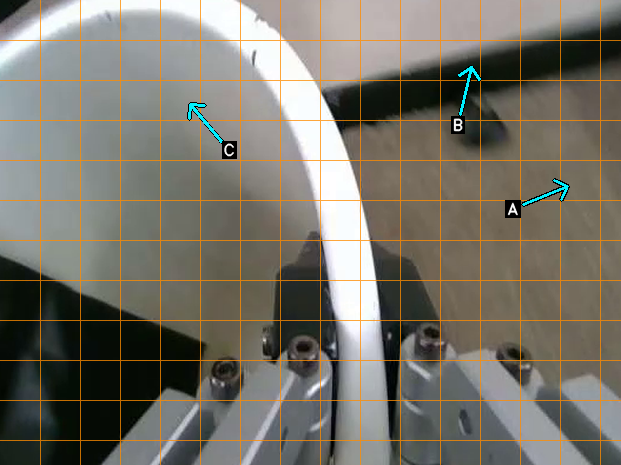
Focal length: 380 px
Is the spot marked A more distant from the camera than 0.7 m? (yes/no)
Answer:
No
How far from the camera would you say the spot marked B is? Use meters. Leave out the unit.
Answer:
0.398
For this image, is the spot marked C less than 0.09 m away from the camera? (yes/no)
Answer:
No
